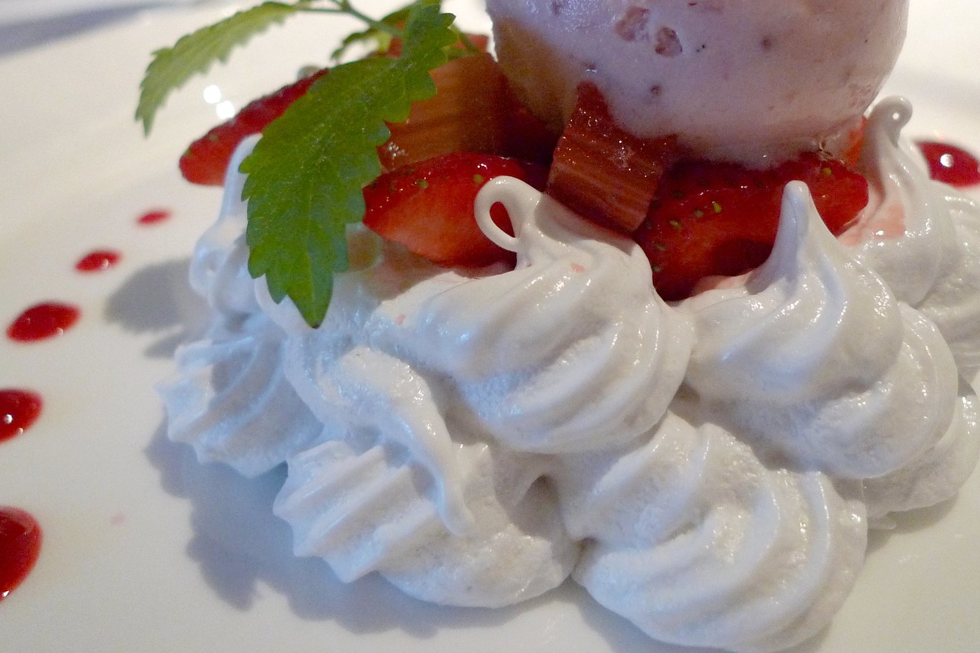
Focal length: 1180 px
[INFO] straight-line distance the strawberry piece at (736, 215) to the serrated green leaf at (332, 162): 2.0 inches
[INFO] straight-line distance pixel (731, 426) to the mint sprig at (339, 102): 2.4 inches
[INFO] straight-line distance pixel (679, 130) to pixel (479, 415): 1.7 inches
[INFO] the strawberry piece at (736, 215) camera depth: 5.7 inches
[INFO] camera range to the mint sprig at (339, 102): 5.6 inches
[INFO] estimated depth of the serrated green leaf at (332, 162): 5.4 inches
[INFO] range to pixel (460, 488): 5.3 inches
